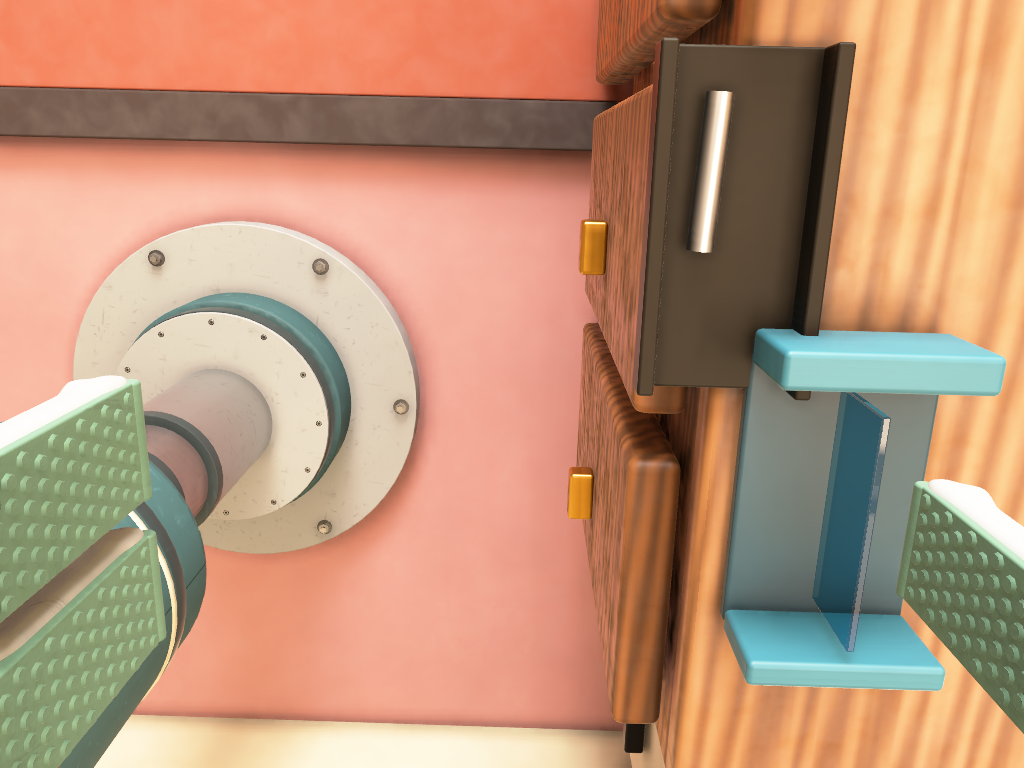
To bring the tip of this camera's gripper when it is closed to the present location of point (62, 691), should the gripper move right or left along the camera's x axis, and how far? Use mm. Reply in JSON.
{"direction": "left", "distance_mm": 82}

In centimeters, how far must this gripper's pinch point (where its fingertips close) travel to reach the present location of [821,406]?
38.7

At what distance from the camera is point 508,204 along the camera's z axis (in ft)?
4.181

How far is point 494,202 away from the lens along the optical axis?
1274mm

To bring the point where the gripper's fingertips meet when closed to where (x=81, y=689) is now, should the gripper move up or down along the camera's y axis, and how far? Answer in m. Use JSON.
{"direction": "down", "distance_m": 0.026}

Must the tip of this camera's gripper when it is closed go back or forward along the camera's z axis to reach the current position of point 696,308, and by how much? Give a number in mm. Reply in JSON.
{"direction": "forward", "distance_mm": 322}

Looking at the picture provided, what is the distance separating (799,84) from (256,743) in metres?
1.453

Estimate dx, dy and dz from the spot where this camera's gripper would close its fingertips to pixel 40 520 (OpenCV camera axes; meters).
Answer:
(-0.082, -0.008, -0.037)

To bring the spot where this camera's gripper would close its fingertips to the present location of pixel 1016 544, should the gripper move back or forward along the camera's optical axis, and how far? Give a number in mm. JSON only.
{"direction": "back", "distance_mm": 32}

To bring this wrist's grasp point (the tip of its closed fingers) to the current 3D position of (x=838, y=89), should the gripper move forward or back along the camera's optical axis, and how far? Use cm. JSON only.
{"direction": "forward", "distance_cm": 26.5}

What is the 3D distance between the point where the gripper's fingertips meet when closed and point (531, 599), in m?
1.338

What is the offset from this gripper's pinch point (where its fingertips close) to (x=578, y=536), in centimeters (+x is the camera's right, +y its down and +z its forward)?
(11.4, 23.7, 125.4)

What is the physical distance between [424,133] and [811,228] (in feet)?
2.796

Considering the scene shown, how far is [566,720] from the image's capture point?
60.26 inches

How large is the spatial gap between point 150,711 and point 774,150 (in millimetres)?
1557

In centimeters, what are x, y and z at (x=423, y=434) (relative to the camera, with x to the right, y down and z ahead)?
(-15.0, 8.6, 138.1)

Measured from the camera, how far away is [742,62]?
0.457m

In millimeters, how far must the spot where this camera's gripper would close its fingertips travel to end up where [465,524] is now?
1273

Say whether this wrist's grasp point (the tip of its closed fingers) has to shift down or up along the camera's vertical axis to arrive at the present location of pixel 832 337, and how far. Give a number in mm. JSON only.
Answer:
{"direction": "up", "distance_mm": 58}

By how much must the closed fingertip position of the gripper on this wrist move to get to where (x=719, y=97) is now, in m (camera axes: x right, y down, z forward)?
(0.111, -0.188, 0.275)
